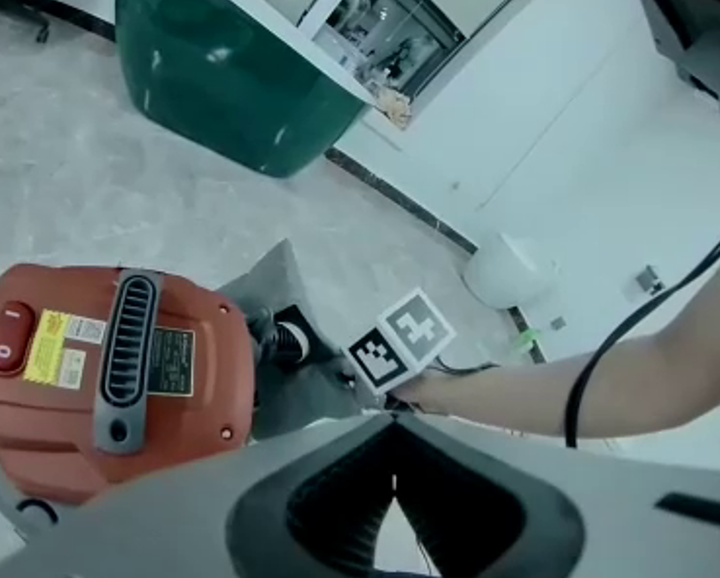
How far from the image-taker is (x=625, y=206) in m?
1.689

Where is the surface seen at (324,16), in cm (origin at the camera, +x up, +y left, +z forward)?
(142.7, 21.6, 120.4)

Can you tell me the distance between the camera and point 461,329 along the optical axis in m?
1.603

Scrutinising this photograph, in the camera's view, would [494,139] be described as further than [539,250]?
No

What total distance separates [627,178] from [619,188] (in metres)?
0.109

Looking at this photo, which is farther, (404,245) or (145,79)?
(404,245)

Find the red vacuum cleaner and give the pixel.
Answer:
(106, 364)

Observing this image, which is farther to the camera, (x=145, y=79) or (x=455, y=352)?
(x=455, y=352)

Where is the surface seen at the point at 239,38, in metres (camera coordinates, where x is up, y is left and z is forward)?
(0.800, 0.409, 0.742)

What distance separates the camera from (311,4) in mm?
1190

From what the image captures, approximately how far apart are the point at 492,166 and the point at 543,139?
44.8cm

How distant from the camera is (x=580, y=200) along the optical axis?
78.28 inches

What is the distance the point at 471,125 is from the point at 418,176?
1.661 ft

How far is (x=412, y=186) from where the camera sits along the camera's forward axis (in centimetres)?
204.5

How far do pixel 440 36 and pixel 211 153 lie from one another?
60.15 inches

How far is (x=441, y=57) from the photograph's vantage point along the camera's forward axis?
5.045 ft

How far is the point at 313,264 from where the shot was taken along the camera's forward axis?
1.121 m

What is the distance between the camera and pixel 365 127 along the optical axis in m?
1.695
